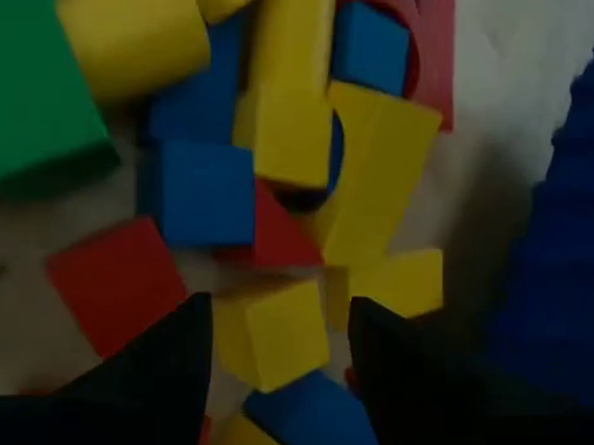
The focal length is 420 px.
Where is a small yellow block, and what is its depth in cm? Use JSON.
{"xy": [400, 280], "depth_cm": 19.0}
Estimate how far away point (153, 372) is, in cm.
6.5
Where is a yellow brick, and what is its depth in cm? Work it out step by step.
Position in the image: (391, 127)
Edges: (344, 265), (387, 95)
Size in pixels = sqrt((387 - 344)^2 + (265 - 95)^2) = 175 px
Physical size: about 6.1 cm
Distance from the camera = focal length * physical size / size in pixels = 420 * 6.1 / 175 = 14.6 cm
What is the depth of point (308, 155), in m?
0.14
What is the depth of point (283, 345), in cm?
14.0
